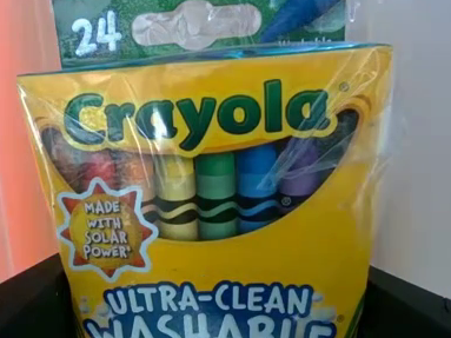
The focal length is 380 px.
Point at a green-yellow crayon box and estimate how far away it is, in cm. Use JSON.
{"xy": [214, 256], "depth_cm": 7.7}
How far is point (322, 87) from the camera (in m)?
0.07
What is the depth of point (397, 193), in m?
0.12
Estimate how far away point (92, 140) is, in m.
0.07
